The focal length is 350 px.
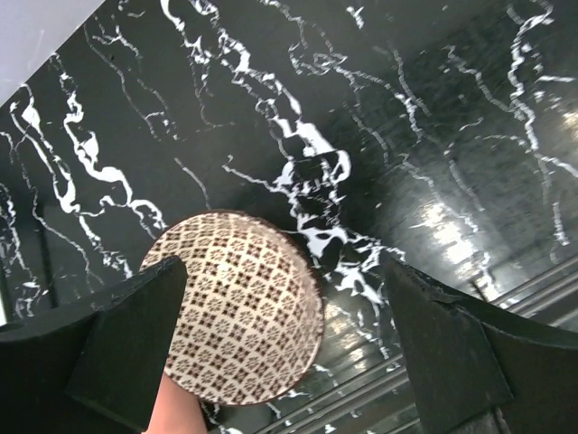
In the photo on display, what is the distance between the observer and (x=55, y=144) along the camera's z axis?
287 millimetres

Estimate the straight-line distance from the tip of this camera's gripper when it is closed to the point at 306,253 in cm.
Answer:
10.4

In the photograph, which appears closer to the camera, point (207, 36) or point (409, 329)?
point (409, 329)

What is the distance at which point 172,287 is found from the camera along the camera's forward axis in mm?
133

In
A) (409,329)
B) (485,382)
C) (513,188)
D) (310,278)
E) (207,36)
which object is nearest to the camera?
(485,382)

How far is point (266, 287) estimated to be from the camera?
25.0 cm

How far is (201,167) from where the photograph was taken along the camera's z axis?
0.860 feet

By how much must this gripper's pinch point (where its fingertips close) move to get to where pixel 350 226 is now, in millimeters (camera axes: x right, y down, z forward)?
(44, -15, 94)

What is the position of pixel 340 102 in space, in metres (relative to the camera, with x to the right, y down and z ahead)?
(0.033, -0.079, 0.237)

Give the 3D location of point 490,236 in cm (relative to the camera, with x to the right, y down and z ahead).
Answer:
(12.9, 1.0, 22.6)

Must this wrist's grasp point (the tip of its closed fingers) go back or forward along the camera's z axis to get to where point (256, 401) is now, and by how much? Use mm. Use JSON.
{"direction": "forward", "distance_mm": 54}

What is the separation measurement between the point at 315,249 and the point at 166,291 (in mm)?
139

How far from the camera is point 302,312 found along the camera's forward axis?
0.747 feet

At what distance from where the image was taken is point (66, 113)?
0.926ft

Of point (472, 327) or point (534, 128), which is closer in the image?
point (472, 327)

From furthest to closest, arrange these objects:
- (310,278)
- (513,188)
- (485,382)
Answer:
(513,188)
(310,278)
(485,382)

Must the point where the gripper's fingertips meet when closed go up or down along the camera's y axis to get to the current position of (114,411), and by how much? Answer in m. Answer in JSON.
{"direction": "down", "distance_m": 0.030}

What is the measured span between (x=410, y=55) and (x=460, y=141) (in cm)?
6.4

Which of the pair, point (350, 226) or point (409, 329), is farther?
point (350, 226)

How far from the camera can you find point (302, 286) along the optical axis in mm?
231

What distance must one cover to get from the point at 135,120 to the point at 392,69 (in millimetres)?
191

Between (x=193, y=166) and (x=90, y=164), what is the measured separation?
0.091 metres

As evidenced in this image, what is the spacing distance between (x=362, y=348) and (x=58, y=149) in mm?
287

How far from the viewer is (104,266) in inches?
11.38

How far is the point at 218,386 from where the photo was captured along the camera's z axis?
0.215 m

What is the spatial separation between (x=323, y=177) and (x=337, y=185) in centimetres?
1.1

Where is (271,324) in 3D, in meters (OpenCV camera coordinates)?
(-0.013, 0.073, 0.247)
